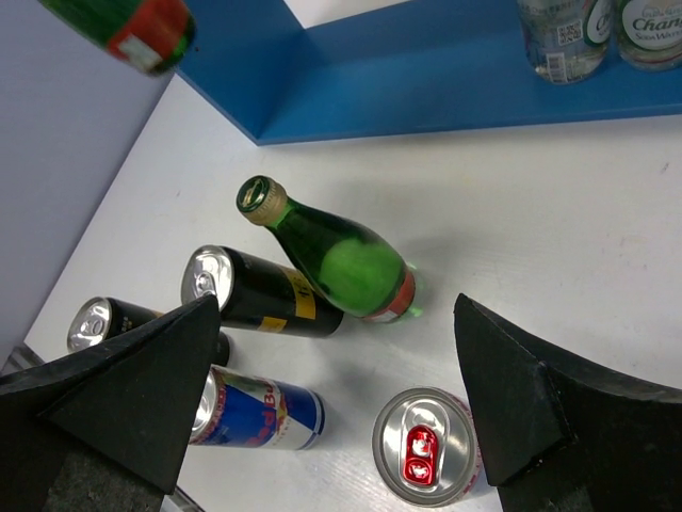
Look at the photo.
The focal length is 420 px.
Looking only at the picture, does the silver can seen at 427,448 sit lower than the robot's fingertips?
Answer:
yes
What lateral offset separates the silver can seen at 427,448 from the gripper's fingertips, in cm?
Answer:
right: 4.2
